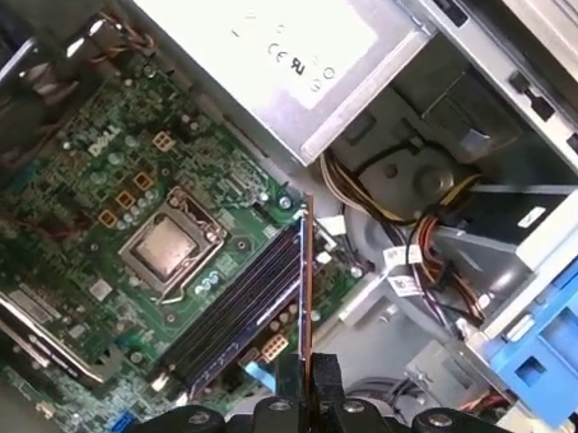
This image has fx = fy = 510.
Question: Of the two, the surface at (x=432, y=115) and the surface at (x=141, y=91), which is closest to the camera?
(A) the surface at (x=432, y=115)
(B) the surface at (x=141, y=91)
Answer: A

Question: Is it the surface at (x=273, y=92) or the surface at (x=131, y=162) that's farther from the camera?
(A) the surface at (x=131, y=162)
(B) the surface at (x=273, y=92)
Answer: A

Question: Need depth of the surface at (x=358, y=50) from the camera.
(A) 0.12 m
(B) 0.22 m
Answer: B

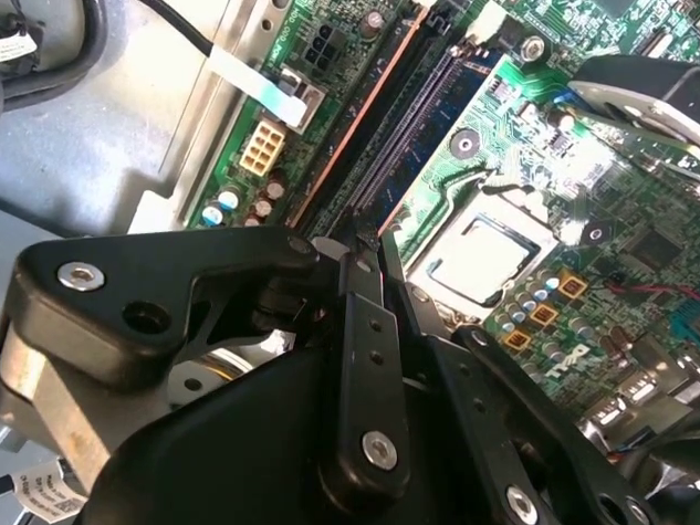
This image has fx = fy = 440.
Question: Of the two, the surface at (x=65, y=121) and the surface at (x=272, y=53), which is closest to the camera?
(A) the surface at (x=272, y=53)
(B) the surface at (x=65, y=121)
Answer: A

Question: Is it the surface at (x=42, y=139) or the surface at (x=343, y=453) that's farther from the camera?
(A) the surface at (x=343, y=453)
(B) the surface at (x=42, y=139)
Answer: B

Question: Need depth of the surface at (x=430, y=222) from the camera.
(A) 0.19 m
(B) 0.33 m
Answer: A

